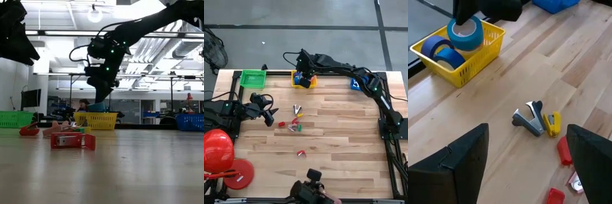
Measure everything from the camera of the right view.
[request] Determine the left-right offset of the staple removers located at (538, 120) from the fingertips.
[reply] right: 3.2 cm
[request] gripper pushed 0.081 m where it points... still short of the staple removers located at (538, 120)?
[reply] yes
